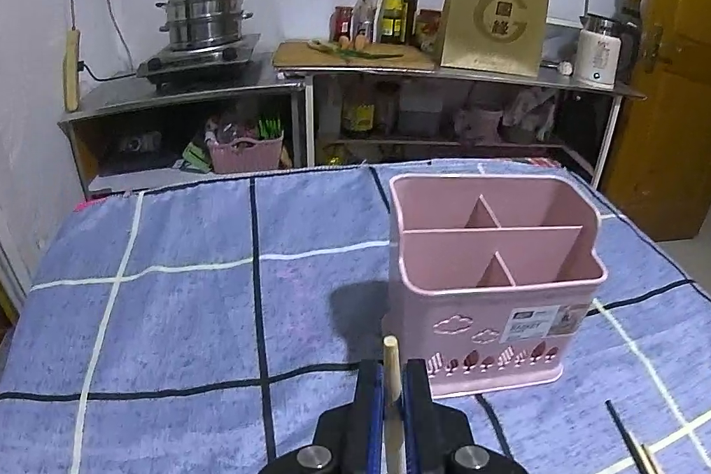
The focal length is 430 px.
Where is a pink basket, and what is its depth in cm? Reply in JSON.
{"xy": [495, 274], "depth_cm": 30.0}
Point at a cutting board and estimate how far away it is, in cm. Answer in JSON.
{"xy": [293, 53], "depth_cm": 112.2}
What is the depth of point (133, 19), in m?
1.172
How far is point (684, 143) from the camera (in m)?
1.483
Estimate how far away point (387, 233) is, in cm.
48.3
